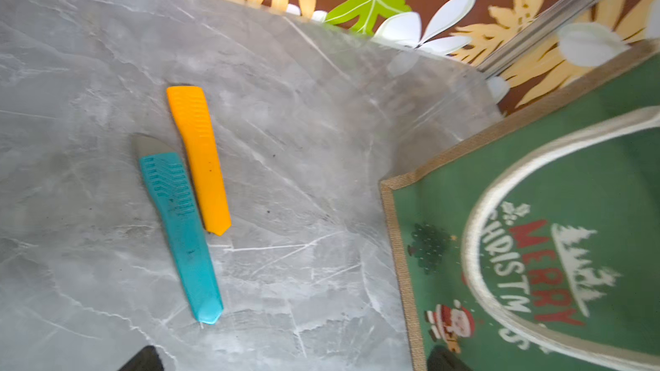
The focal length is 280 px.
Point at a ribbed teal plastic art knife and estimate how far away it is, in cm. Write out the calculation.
Location: (168, 186)
Edges: (151, 137), (214, 322)
Span in pixels = √((214 − 151)² + (322 − 137)²) = 195 px
Real span ≈ 16.2 cm
Depth = focal length × real span ÷ span in pixels = 280 × 16.2 ÷ 195 = 23.3 cm
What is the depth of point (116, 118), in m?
0.25
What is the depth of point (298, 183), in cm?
31.3
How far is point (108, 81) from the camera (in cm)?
25.7
